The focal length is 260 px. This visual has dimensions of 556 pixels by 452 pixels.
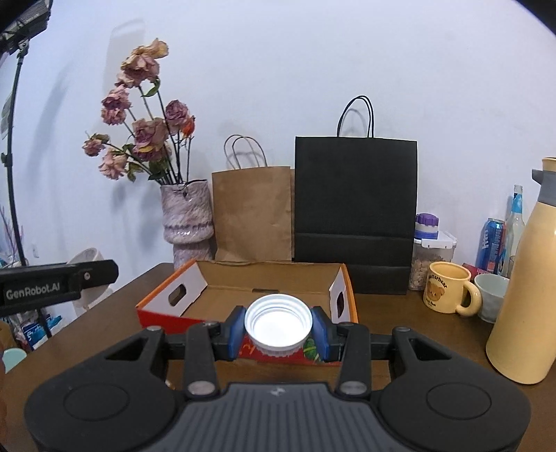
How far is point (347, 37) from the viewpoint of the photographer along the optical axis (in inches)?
18.41

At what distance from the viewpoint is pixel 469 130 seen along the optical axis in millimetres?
470

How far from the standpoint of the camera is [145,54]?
300mm

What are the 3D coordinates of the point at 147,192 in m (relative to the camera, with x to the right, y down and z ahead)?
(-0.419, -0.188, 0.732)

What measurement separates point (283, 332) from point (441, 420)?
89 millimetres

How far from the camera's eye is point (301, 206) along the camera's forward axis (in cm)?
52.5

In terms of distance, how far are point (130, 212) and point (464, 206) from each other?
1012mm

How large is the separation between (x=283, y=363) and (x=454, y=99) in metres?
0.706

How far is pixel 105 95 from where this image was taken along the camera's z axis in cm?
65.5

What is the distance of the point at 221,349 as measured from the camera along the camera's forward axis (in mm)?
91

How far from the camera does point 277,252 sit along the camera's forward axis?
1.979ft

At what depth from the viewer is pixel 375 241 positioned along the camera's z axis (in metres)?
0.506

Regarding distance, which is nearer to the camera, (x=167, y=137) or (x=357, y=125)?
(x=167, y=137)

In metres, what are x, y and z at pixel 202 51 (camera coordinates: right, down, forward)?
(-0.219, -0.568, 0.552)

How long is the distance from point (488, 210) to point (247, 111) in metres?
0.690

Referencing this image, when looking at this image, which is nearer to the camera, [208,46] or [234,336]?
[234,336]

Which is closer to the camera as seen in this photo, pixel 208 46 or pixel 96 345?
pixel 96 345

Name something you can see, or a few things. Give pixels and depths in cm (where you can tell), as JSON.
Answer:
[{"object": "white jar lid", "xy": [278, 325], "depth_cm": 12.4}, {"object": "yellow mug", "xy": [448, 292], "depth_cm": 41.5}, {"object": "cream thermos", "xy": [525, 306]}]
